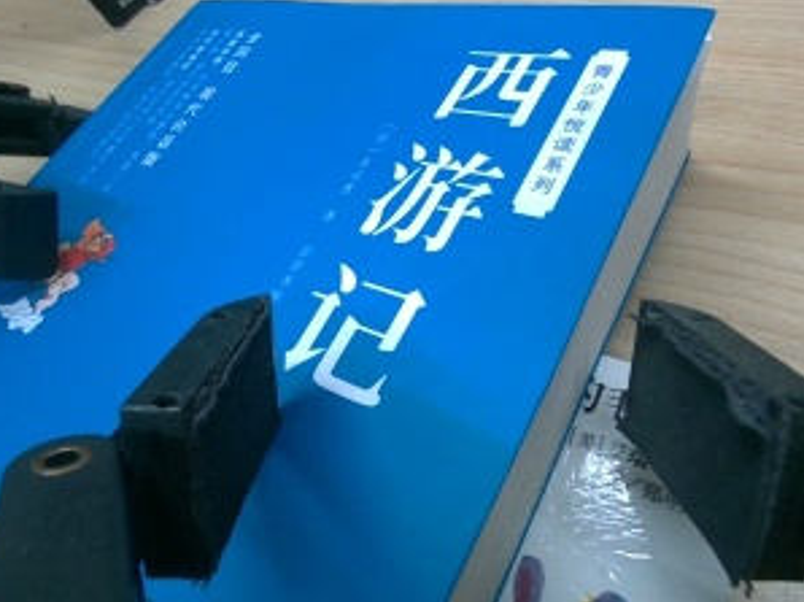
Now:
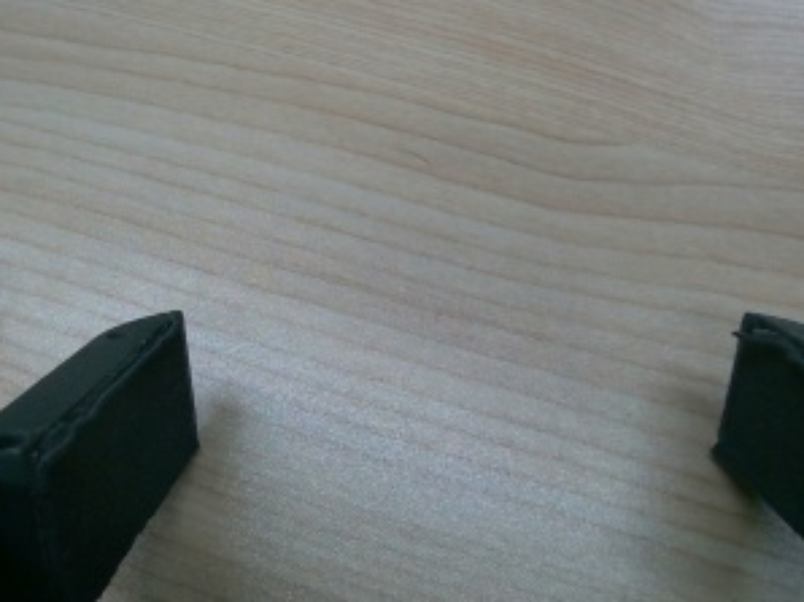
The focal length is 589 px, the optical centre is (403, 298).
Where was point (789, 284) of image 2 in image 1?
out of view
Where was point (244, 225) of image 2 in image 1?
out of view
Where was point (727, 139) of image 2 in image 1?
out of view
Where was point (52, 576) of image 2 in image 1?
on the gripper
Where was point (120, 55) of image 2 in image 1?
[791, 179]
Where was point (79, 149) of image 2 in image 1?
[789, 280]
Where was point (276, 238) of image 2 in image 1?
out of view
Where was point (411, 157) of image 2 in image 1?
out of view
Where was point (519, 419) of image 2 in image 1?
out of view
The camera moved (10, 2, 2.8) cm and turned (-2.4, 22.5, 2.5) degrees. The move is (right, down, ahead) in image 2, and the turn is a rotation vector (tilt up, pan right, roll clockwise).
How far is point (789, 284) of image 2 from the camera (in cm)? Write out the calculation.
Match in image 1: out of view, so can't triangulate
Depth: about 11.0 cm
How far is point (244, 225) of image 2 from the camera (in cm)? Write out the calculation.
Match in image 1: out of view, so can't triangulate
Depth: about 11.7 cm
